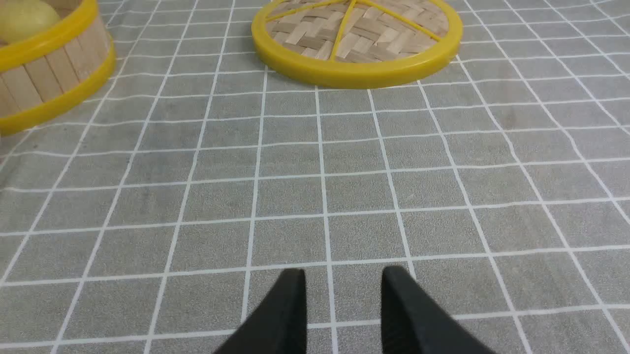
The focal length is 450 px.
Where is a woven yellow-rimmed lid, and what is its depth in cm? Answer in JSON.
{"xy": [357, 35], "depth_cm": 44.1}
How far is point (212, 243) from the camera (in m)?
0.28
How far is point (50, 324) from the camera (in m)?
0.24
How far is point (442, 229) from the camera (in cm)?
28.8
